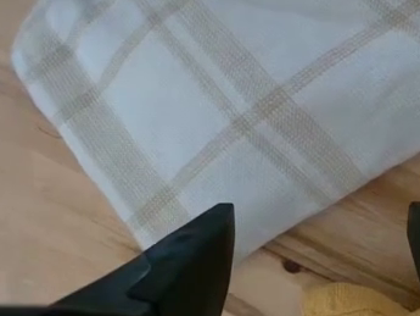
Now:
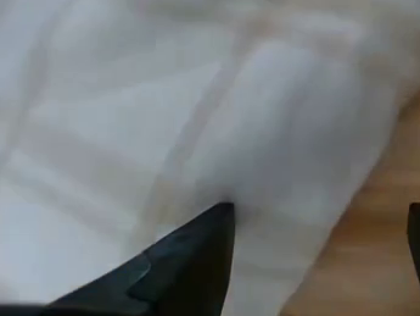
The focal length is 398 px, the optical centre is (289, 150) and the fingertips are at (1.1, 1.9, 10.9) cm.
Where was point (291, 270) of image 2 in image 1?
[323, 195]
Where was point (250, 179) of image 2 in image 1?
[335, 121]
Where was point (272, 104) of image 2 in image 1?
[383, 75]
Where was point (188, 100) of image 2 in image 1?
[322, 43]
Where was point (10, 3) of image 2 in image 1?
out of view
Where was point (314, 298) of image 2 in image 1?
[322, 227]
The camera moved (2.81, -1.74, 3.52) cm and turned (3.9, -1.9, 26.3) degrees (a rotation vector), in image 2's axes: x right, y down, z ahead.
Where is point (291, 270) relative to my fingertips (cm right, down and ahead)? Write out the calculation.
Match in image 1: (323, 195)
Lens distortion: small
Without the rotation = (323, 195) rotated by (-3.9, 1.9, -26.3) degrees = (359, 199)
Shift in y = 199 - 270 = -71 px
Pixels from centre = 199 - 150 = 49 px
Depth = (focal length * move down - pixels from centre * move ahead) / shift = (398 * (-1.74) - 49 * 3.52) / (-71) = (-692.52 - 172.48) / (-71) = -865 / (-71) = 12.2 cm
Right of the camera = (x - centre x) * depth / focal length = (291 - 289) * 12.2 / 398 = 0.1 cm
Down from the camera = (y - centre y) * depth / focal length = (270 - 150) * 12.2 / 398 = 3.7 cm
Offset = (right, down, depth) - fingertips = (0.1, 3.7, 12.2) - (1.1, 1.9, 10.9) = (-1.0, 1.8, 1.3) cm
If I closed now, would that point be between the fingertips? no
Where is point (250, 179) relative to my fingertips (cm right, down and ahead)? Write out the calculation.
Match in image 1: (335, 121)
Lens distortion: small
Without the rotation = (335, 121) rotated by (-3.9, 1.9, -26.3) degrees = (336, 127)
Shift in x = 336 - 250 = 86 px
Pixels from centre = 336 - 289 = 47 px
Depth = (focal length * move right - pixels from centre * move ahead) / shift = (398 * 2.81 - 47 * 3.52) / 86 = (1118.38 - 165.44) / 86 = 952.94 / 86 = 11.1 cm
Right of the camera = (x - centre x) * depth / focal length = (250 - 289) * 11.1 / 398 = -1.1 cm
Down from the camera = (y - centre y) * depth / focal length = (179 - 150) * 11.1 / 398 = 0.8 cm
Offset = (right, down, depth) - fingertips = (-1.1, 0.8, 11.1) - (1.1, 1.9, 10.9) = (-2.2, -1.1, 0.2) cm
If I closed now, would that point be between the fingertips? maybe
